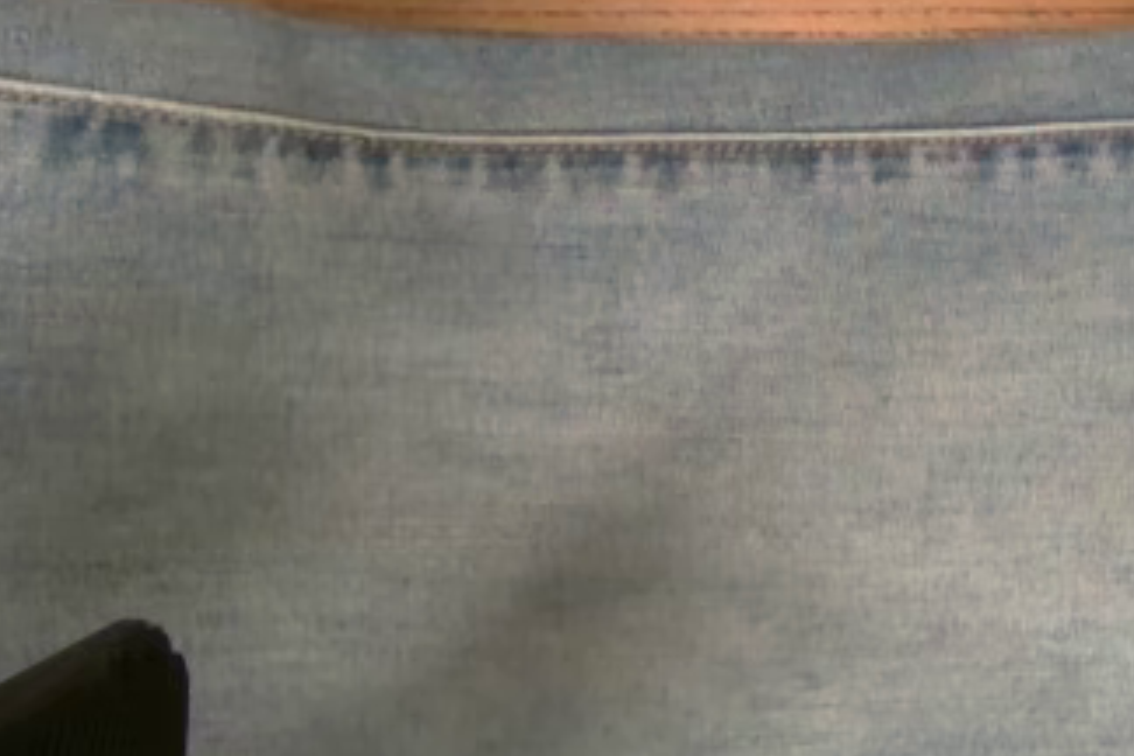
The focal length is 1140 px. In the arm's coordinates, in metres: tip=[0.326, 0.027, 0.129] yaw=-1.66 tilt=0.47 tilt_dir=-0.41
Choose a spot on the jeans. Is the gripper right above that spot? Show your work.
Jeans: pixel (712, 435)
Spot straight below the gripper: (593, 441)
Error right in the image ≈ 0.024 m
Error up in the image ≈ 0.000 m
Image right, in the arm's axes = (cos(yaw), sin(yaw)) = (cos(-1.66), sin(-1.66)) = (-0.089, -0.996)
Image up, in the arm's axes = (-sin(yaw), cos(yaw)) = (0.996, -0.089)
Move = error right * image right + error up * image up = 0.024 * (-0.089, -0.996) + 0.000 * (0.996, -0.089) = (-0.002, -0.024) m
Goal = tip + move = (0.326, 0.027) + (-0.002, -0.024) = (0.324, 0.003) m
Distance to move = sqrt((-0.002)^2 + (-0.024)^2) = 0.024 m
Lined up (within 0.02 m)? 0.024 >= 0.02, so no
